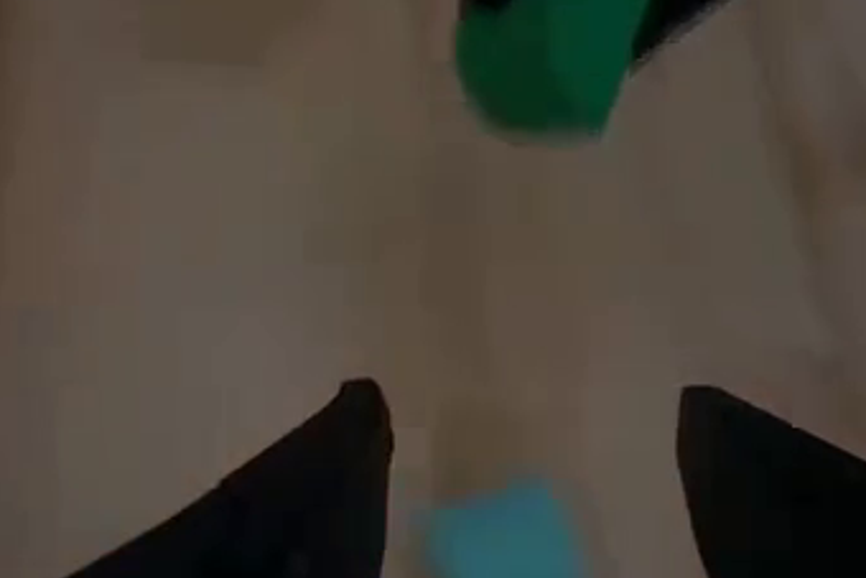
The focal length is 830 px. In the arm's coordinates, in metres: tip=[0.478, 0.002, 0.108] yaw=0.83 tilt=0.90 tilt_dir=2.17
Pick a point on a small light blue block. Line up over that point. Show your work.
Small light blue block: pixel (503, 543)
Where the gripper would land: (400, 570)
Error right in the picture ≈ 0.020 m
Error up in the picture ≈ 0.003 m
Picture right, in the arm's axes = (cos(yaw), sin(yaw)) = (cos(0.83), sin(0.83)) = (0.675, 0.738)
Picture up, in the arm's axes = (-sin(yaw), cos(yaw)) = (-0.738, 0.675)
Move = error right × picture right + error up × picture up = 0.020 × (0.675, 0.738) + 0.003 × (-0.738, 0.675) = (0.011, 0.017) m
Target = tip + move = (0.478, 0.002) + (0.011, 0.017) = (0.489, 0.019) m
Length of the move = √(0.011² + 0.017²) = 0.02025 m
Lined up before moving (within 0.02 m)? 0.02025 ≥ 0.02, so no
